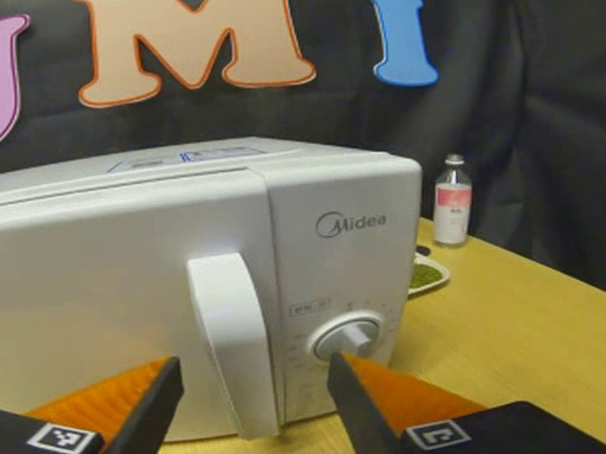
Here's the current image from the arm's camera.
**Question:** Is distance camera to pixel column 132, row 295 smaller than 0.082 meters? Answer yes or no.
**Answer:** no

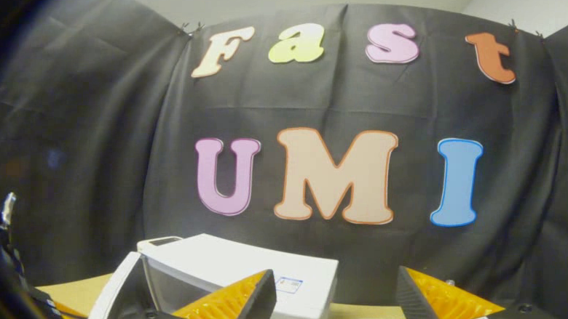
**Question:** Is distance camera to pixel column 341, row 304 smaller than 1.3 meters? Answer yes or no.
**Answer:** yes

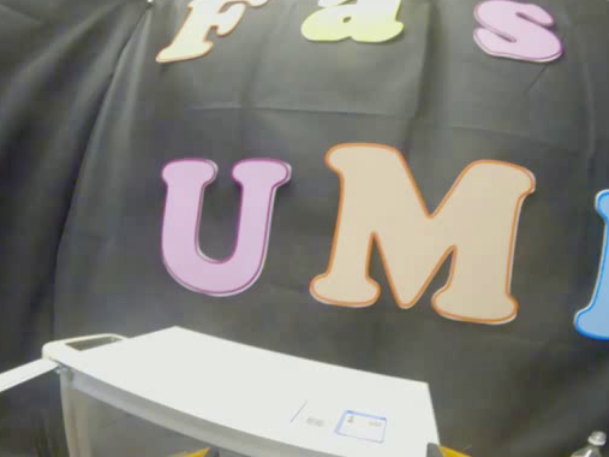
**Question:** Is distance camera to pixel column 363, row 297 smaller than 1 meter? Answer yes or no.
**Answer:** yes

